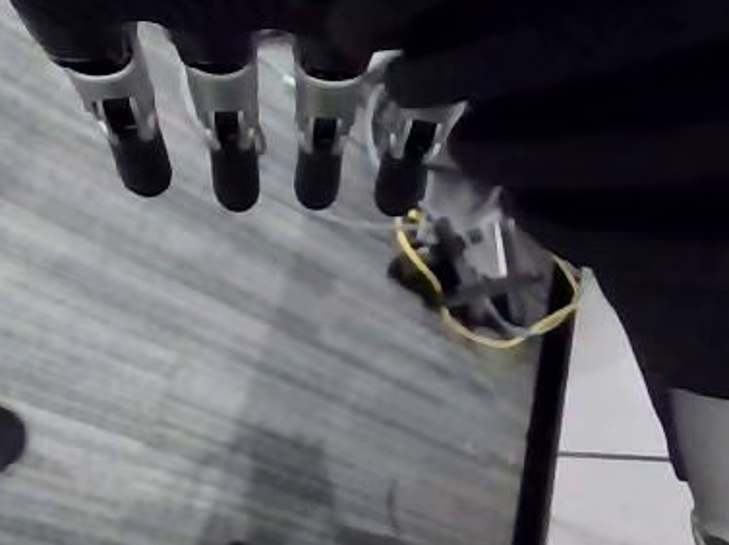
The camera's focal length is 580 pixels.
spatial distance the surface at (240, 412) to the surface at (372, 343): 207 mm
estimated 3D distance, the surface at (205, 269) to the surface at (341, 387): 222 mm
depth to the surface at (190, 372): 600 mm
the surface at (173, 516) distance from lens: 553 mm
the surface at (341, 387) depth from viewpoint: 711 mm
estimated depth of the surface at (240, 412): 624 mm
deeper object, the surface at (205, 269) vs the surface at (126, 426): The surface at (205, 269)
